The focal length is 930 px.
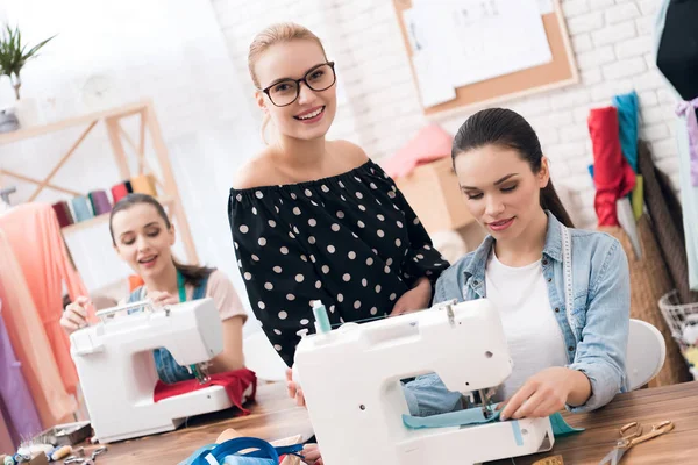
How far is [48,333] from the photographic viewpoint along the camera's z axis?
367 centimetres

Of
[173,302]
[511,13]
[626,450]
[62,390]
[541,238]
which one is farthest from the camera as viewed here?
[511,13]

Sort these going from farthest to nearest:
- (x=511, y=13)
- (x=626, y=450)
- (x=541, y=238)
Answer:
(x=511, y=13) → (x=541, y=238) → (x=626, y=450)

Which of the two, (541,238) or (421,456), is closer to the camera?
(421,456)

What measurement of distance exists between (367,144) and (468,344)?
347cm

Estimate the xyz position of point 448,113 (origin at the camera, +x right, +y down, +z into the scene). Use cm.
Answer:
(49, -59, 464)

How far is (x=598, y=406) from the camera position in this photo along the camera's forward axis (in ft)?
5.71

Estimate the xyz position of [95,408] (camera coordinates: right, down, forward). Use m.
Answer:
(-0.72, 0.50, 2.67)

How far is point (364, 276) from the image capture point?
2.14 meters

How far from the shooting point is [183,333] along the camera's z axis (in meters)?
2.54

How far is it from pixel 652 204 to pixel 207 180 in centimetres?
229

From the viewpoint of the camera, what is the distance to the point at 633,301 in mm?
3906

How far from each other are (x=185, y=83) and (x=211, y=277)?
2.15 m

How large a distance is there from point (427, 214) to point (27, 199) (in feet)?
6.38

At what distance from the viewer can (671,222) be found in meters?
3.97

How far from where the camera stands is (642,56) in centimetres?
401

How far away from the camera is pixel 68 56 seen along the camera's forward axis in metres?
4.64

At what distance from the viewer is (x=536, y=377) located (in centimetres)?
161

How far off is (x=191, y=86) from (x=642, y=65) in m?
2.31

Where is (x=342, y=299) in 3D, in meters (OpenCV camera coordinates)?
(-0.01, 0.15, 2.12)

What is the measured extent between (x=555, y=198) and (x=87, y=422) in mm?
1590

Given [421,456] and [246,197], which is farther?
[246,197]
